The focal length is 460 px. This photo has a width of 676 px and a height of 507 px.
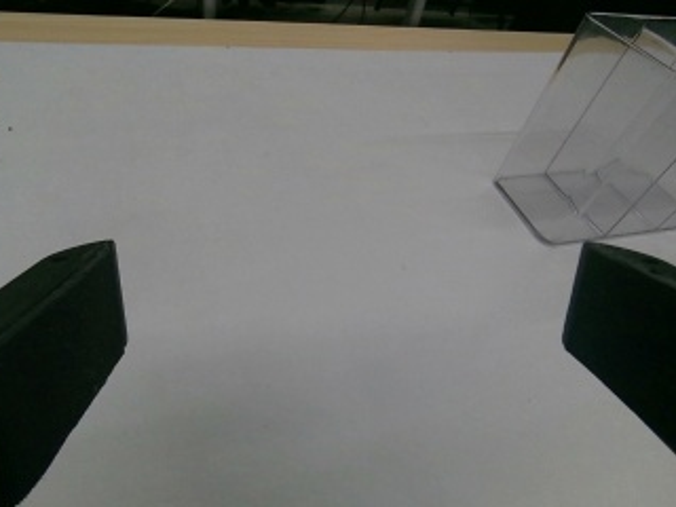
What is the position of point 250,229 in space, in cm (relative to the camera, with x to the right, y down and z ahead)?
(-4.4, -1.2, 22.9)

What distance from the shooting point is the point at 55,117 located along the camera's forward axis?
0.260m

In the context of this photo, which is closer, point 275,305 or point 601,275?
point 601,275

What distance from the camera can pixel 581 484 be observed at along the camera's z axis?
174 millimetres

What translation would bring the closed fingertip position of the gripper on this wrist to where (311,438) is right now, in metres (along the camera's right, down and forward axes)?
(-0.013, 0.059, 0.051)

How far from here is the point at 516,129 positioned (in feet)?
1.136

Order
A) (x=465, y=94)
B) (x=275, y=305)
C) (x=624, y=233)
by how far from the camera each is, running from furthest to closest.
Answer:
1. (x=465, y=94)
2. (x=624, y=233)
3. (x=275, y=305)

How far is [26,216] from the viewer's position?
20.7 centimetres

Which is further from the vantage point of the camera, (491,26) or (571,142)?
(491,26)

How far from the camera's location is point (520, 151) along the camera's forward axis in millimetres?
270

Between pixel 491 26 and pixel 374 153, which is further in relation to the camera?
pixel 491 26

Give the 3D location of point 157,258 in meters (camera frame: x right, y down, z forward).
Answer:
(-0.083, 0.002, 0.205)

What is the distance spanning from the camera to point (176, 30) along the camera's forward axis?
396 millimetres

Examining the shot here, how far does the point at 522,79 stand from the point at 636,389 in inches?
15.15

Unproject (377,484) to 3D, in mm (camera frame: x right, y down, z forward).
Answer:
(13, 80, 159)

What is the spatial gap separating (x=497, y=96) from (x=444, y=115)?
67 millimetres

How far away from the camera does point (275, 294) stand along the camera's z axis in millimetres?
205

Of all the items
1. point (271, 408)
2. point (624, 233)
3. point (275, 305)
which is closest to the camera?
point (271, 408)

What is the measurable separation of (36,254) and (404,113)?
0.249 metres

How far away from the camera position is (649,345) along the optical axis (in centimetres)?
8.2

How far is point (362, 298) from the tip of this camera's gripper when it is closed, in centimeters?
10.0

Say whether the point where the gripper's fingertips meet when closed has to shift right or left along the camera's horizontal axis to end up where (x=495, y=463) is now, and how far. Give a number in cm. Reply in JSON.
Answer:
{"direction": "right", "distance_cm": 5.4}

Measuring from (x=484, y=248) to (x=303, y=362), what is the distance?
0.124m

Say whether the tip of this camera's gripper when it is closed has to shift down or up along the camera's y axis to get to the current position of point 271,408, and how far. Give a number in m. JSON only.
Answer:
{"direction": "down", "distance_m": 0.050}

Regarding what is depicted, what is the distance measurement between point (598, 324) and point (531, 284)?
0.155m

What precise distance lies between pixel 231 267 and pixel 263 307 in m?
0.026

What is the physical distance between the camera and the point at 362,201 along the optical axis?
0.259 meters
